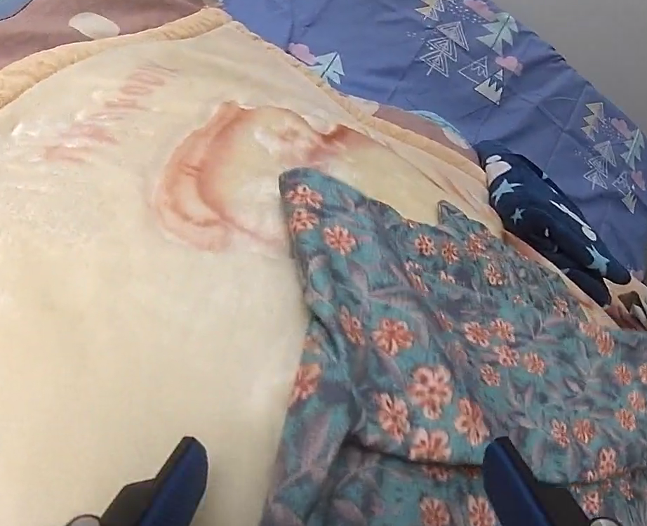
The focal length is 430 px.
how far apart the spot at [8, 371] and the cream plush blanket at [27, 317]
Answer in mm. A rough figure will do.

Roughly 25 mm in a straight line.

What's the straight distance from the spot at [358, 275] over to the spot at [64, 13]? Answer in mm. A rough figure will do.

510 mm or so.

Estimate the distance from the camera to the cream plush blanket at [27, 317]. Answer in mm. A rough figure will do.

About 136 mm.

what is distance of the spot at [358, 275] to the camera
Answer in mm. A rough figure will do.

216 mm.

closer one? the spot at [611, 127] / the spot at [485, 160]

I'd say the spot at [485, 160].

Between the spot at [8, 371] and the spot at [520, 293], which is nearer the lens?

That's the spot at [8, 371].

